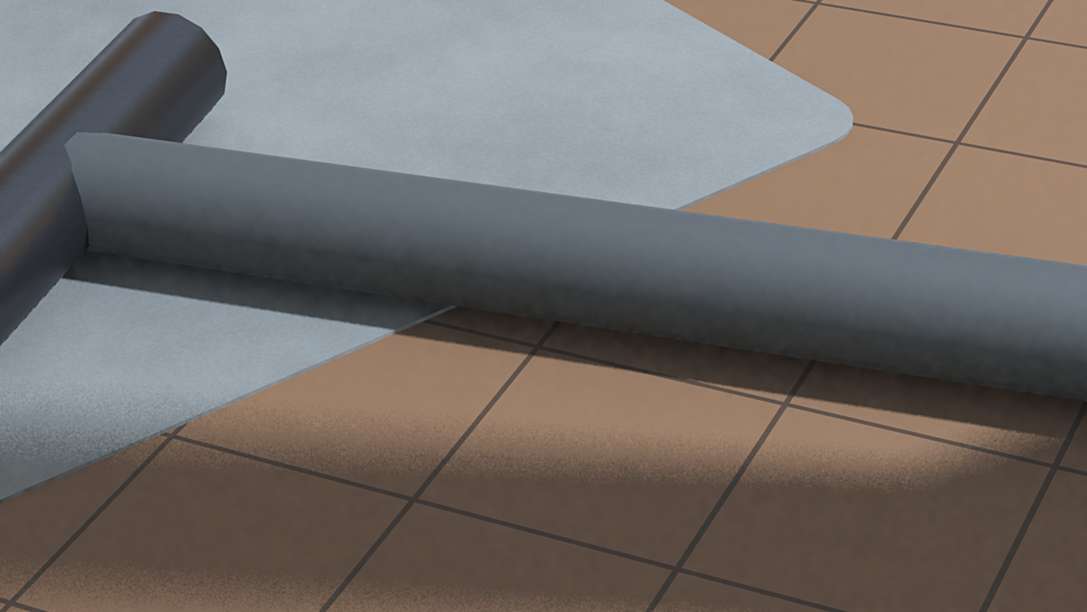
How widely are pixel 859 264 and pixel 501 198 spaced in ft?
0.239

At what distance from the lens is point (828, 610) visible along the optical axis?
0.426 meters

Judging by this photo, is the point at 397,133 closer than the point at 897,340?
No

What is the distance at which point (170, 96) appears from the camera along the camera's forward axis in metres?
0.547

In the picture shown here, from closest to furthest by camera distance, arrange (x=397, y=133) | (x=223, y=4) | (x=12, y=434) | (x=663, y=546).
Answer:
(x=663, y=546), (x=12, y=434), (x=397, y=133), (x=223, y=4)

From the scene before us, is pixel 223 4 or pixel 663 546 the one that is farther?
pixel 223 4

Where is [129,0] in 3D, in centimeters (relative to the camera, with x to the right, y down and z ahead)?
(-10.4, -7.7, 63.0)

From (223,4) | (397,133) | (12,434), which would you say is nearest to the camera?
(12,434)

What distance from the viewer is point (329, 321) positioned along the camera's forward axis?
50.5 cm

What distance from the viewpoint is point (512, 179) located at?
21.56 inches

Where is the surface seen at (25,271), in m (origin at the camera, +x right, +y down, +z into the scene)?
(-0.102, -0.007, 0.496)

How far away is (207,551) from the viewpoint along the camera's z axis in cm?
44.8

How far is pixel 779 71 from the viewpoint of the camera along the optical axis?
58.1cm

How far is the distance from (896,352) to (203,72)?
0.587 ft

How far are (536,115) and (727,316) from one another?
0.367 ft

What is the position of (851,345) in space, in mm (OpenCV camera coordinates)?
(58, 7, 469)

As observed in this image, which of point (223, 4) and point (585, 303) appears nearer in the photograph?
point (585, 303)

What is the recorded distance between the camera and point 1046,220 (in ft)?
1.719

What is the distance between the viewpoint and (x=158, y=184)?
0.509 meters

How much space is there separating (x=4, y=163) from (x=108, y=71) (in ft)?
0.134

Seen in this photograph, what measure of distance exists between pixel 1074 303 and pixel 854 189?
9.2 cm

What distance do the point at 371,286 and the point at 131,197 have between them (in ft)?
0.175

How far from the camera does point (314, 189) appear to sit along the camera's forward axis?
501 millimetres
